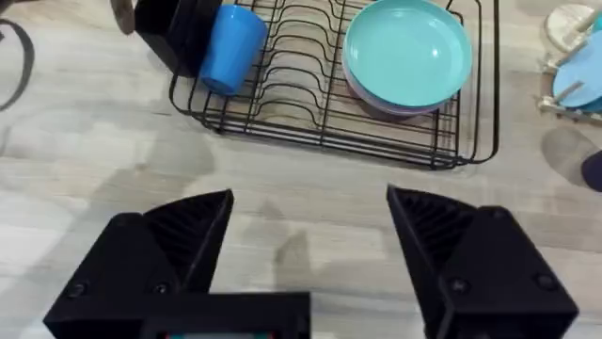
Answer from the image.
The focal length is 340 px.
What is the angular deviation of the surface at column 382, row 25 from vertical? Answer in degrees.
77°.
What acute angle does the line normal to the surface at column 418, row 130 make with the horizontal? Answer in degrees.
90°.
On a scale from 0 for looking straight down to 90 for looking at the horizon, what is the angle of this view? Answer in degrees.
16°.
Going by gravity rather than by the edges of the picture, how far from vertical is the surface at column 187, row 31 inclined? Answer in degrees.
8°.
